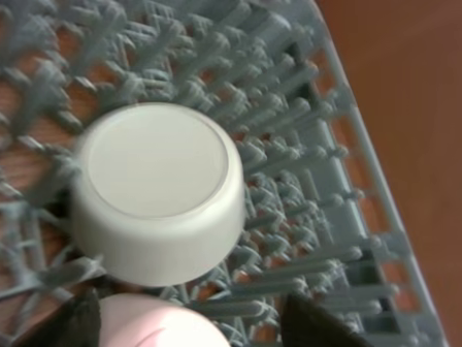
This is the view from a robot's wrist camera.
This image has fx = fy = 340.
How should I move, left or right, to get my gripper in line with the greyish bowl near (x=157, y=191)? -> Left.
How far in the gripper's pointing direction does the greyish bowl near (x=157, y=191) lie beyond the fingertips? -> 8.6 cm along the approach axis.
